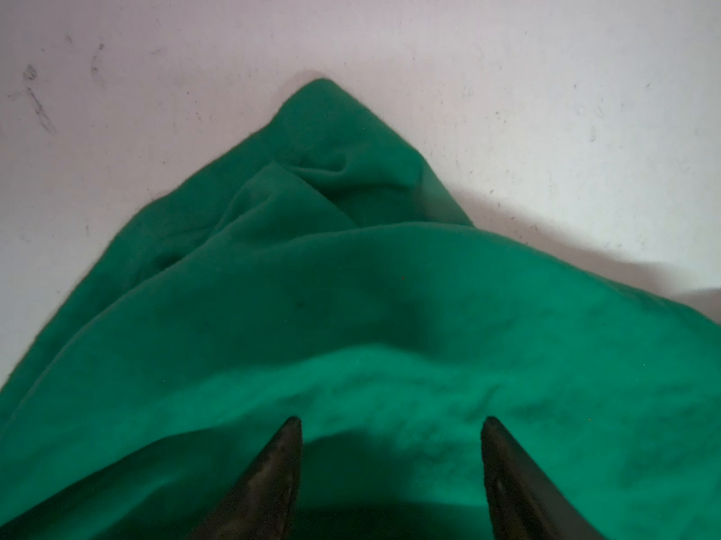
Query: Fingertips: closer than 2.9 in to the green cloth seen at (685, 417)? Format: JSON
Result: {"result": false}
